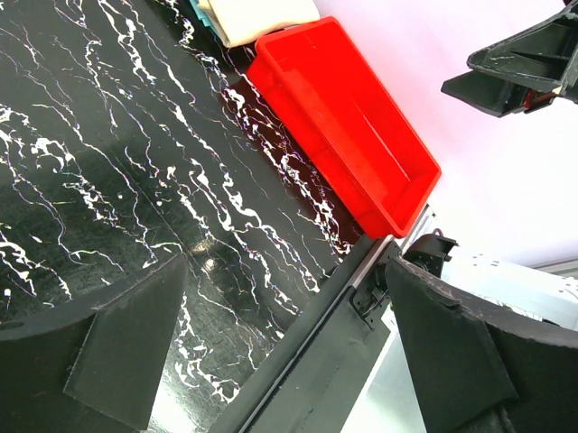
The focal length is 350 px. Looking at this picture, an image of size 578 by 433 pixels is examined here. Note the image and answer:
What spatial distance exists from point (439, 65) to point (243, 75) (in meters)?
0.41

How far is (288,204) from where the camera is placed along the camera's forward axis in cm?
60.9

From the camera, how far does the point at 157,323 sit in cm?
11.8

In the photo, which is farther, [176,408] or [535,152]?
[535,152]

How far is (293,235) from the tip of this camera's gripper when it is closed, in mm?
443

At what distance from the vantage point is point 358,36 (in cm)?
78.3

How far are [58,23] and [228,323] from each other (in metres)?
0.47

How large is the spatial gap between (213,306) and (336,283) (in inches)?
9.15

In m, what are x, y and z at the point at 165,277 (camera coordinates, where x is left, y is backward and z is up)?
(0.045, -0.126, -0.021)

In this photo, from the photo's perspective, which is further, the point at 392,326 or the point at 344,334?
the point at 392,326

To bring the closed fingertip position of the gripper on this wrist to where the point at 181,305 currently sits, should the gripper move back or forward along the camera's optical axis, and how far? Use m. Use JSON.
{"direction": "forward", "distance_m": 0.294}

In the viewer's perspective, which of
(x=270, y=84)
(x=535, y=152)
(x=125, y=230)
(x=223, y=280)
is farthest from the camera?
(x=535, y=152)

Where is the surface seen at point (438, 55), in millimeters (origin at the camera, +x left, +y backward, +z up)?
(-306, -721, 340)

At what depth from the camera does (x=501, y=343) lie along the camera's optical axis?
7.1 cm

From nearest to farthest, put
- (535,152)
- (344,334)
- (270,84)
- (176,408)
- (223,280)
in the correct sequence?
(176,408) → (223,280) → (344,334) → (270,84) → (535,152)

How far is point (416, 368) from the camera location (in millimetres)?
117

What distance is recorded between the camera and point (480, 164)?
0.79 metres

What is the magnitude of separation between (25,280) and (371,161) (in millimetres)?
671

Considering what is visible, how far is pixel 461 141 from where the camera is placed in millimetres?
784

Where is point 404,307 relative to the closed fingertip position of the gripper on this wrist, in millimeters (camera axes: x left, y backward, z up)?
(-44, 19, -13)

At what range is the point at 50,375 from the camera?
0.215 feet

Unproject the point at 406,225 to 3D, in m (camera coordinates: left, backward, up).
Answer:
(-0.219, -0.660, -0.010)

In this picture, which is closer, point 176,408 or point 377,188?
point 176,408

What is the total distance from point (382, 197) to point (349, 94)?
0.26 m

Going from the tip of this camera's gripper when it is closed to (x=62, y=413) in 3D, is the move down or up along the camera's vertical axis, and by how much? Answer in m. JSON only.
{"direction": "down", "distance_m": 0.020}

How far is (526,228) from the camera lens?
2.648 feet

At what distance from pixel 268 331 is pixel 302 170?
30.0cm
